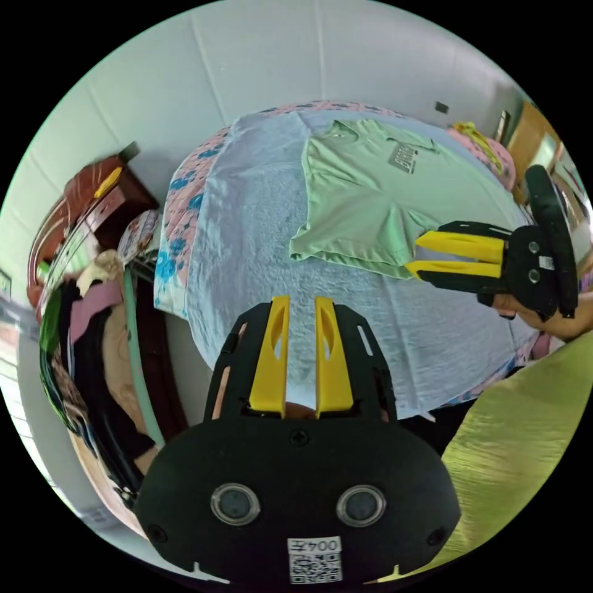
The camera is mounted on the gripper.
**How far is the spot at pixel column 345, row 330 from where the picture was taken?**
9.2 centimeters.

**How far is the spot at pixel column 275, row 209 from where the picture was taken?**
33.1 centimeters.

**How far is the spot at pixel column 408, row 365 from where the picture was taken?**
22.1 centimeters.

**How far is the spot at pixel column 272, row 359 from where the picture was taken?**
7.7 centimeters.

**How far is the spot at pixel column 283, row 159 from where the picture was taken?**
39.1 centimeters.

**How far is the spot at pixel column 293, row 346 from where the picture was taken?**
24.6 centimeters.

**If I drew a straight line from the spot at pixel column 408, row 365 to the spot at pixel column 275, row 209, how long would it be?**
37.4 centimeters.

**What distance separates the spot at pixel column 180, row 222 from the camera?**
36.7 centimeters.

